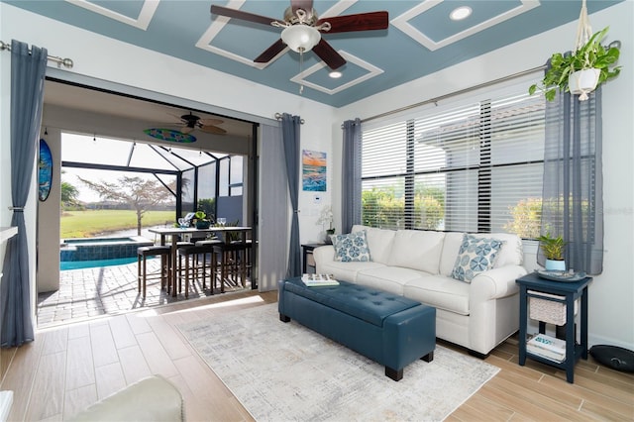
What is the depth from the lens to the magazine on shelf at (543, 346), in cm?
235.2
